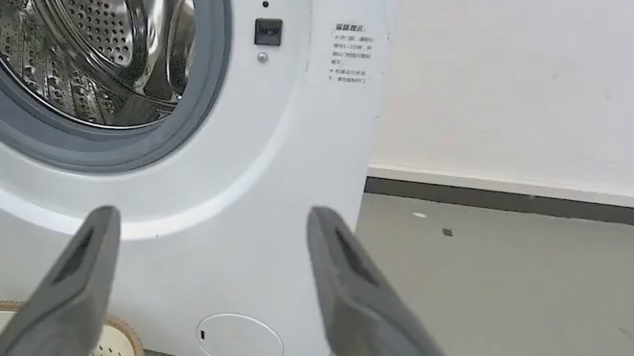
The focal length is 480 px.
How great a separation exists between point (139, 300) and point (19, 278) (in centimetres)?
17.9

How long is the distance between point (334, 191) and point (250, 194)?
8.3 centimetres

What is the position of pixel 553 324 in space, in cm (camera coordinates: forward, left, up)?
(82.8, -36.4, -23.2)

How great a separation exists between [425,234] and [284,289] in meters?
0.515

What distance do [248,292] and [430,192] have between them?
613mm

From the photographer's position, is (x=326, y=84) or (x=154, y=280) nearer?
(x=326, y=84)

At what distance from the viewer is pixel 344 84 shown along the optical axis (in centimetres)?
40.3

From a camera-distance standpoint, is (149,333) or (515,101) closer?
(149,333)

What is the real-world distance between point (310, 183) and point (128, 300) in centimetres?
30.2

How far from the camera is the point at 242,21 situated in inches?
15.71

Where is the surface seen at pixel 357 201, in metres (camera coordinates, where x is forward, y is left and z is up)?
(0.468, -0.036, -0.022)

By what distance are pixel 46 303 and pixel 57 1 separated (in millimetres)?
855

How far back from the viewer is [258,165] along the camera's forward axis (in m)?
0.463

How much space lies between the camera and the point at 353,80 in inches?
15.82

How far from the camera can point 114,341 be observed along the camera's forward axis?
1.701 feet

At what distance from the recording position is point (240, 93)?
43.4 centimetres

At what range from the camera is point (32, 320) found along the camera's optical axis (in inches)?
2.70

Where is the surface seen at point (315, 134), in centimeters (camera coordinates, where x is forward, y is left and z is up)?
(43.1, 0.3, 3.9)

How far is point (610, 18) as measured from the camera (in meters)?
0.876

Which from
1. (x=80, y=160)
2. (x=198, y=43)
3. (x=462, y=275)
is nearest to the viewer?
(x=198, y=43)

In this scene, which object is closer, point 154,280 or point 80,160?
point 80,160

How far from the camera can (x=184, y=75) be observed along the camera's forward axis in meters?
0.812

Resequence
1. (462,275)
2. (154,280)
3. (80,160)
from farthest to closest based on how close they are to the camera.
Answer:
(462,275) > (154,280) > (80,160)
